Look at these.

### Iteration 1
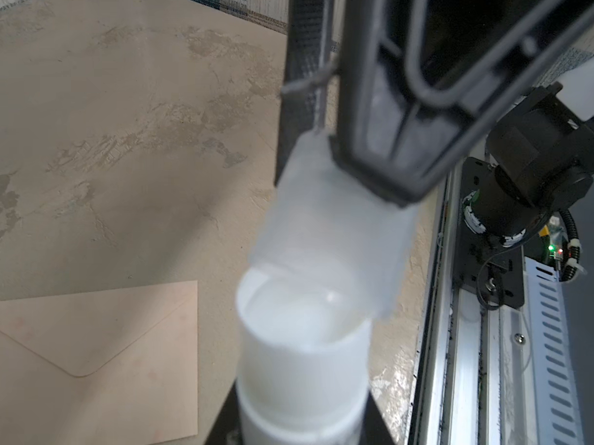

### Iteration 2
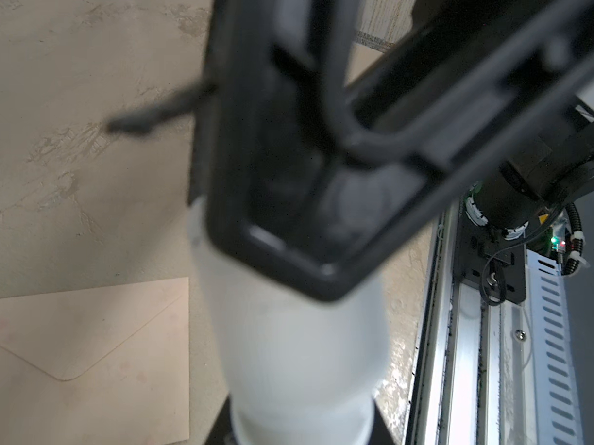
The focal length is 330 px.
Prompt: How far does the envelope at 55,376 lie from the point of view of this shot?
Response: about 242 millimeters

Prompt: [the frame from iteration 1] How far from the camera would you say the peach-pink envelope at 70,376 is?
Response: about 251 millimeters

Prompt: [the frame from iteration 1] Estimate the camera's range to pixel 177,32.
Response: about 538 millimeters

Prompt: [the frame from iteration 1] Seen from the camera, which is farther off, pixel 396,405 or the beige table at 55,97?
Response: the beige table at 55,97

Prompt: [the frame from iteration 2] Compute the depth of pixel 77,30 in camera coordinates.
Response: about 448 millimeters

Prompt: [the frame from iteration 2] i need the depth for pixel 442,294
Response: about 325 millimeters

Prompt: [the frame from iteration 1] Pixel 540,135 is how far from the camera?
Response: about 274 millimeters

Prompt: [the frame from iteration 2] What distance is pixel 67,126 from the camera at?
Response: about 360 millimeters

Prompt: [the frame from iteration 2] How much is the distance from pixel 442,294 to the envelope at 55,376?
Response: about 328 millimeters

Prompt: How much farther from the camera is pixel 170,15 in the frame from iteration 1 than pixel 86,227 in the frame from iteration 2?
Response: 261 millimeters

